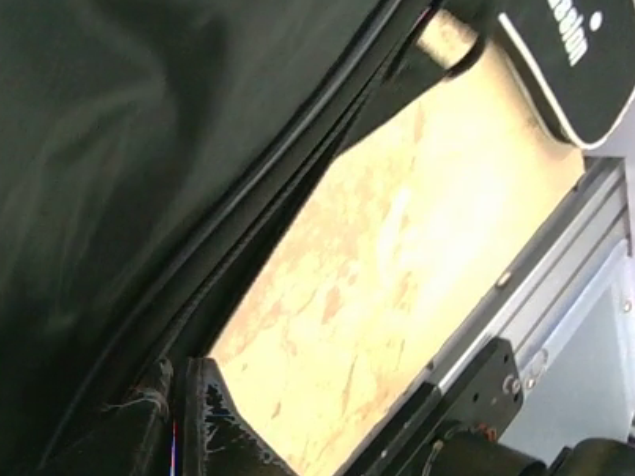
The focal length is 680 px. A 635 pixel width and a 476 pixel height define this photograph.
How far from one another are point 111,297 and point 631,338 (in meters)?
0.569

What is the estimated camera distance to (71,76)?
232 millimetres

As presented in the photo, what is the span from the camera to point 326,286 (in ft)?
1.189

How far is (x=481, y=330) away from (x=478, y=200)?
0.091 meters

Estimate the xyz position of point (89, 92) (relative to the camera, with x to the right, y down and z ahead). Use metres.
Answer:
(-0.082, -0.052, 0.235)

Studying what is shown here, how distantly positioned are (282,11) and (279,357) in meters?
0.170

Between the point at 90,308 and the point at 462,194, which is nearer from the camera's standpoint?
the point at 90,308

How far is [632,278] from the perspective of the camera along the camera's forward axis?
2.124 feet

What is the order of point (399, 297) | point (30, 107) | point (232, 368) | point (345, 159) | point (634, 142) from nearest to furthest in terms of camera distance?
point (30, 107), point (232, 368), point (345, 159), point (399, 297), point (634, 142)

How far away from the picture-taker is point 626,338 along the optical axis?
664mm

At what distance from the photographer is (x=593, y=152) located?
594 millimetres

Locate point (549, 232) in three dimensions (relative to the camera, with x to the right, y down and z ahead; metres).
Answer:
(0.171, -0.004, 0.536)

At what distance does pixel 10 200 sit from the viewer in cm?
22.5

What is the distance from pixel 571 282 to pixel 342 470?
0.266 meters

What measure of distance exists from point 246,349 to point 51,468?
245mm

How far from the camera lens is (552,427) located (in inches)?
22.95

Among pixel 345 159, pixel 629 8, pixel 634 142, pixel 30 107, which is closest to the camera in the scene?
pixel 30 107

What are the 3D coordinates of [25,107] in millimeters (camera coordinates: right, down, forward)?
(-101, -45, 224)

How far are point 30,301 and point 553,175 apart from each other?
1.332 feet

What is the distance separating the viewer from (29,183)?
22.8 cm

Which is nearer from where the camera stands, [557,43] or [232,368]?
[232,368]

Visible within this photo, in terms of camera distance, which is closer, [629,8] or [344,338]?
[344,338]

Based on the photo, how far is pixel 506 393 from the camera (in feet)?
1.652
